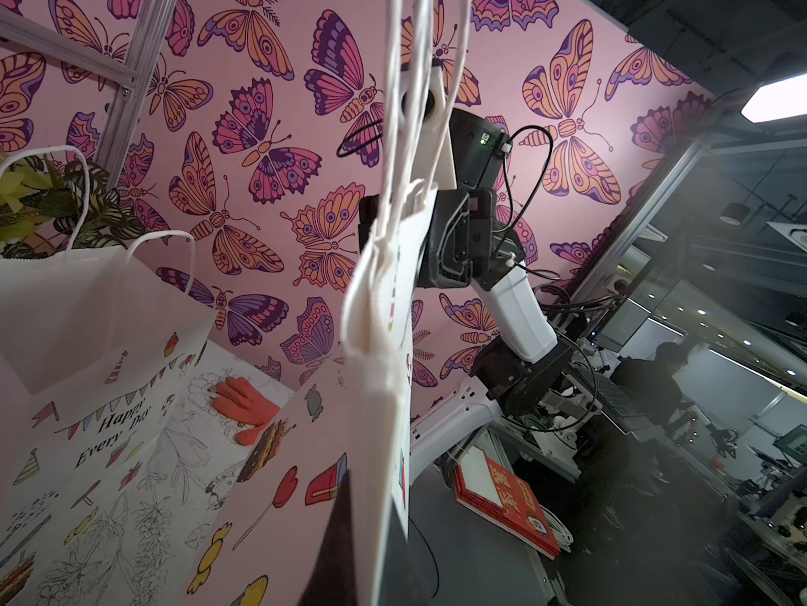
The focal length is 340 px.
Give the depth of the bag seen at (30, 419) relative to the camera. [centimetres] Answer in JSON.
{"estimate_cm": 22.3}
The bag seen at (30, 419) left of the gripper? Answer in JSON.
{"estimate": true}
